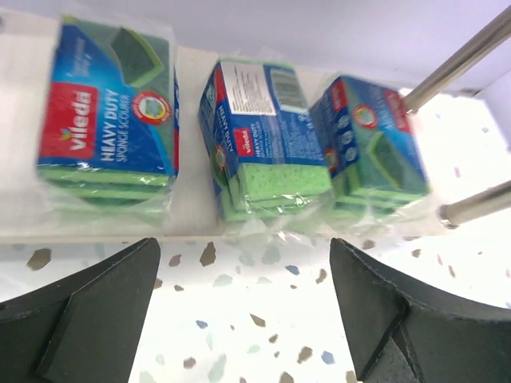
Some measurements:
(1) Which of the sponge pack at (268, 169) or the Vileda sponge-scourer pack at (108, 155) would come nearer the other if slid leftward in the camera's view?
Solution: The sponge pack
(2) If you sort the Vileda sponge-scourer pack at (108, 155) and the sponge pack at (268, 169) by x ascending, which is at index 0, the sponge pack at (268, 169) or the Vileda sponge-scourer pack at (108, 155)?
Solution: The Vileda sponge-scourer pack
